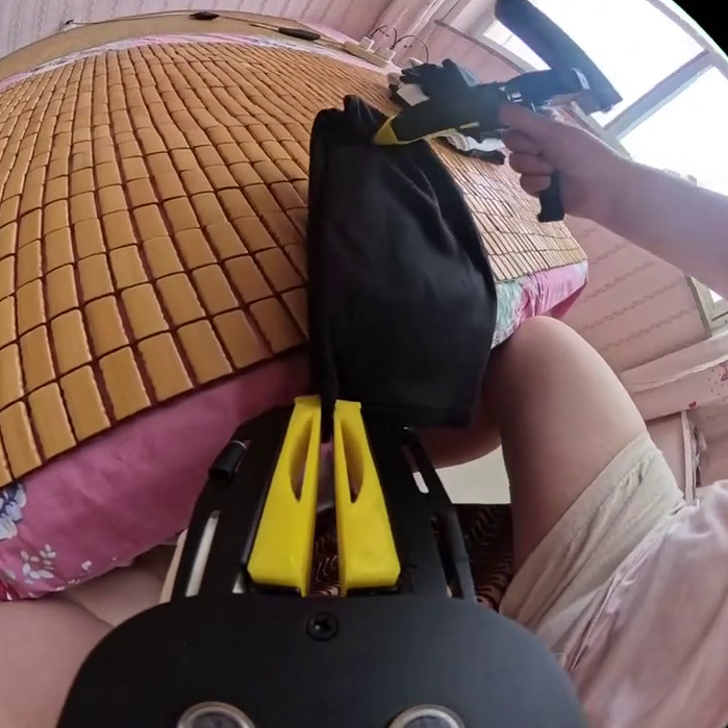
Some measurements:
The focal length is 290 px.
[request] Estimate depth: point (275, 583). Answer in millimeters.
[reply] 52 mm
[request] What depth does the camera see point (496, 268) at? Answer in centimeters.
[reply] 35.3 cm
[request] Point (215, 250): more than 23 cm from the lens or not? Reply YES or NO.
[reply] NO
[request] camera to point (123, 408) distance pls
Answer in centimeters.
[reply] 11.3 cm
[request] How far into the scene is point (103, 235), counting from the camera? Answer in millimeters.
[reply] 138 mm
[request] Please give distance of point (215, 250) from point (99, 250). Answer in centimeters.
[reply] 8.0 cm
